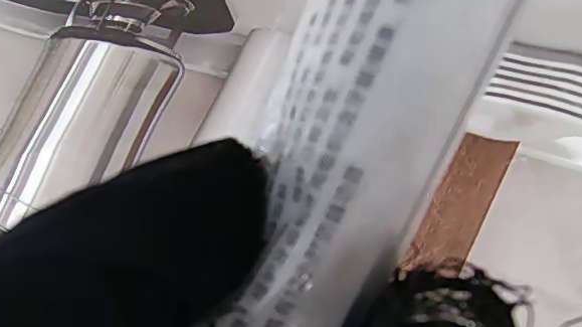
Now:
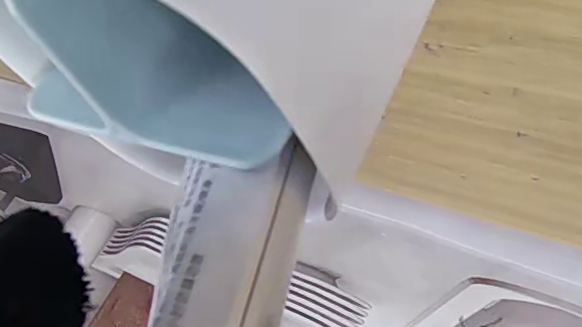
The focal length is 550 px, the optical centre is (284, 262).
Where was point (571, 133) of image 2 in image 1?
out of view
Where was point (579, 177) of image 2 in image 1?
out of view
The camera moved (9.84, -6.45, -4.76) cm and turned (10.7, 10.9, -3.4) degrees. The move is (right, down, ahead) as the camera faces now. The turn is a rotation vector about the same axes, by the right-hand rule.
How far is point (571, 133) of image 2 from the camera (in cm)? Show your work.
Same point in image 1: out of view, so can't triangulate
Depth by eye ≈ 24.9 cm
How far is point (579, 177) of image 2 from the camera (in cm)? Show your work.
Same point in image 1: out of view, so can't triangulate
Depth by eye ≈ 27.9 cm
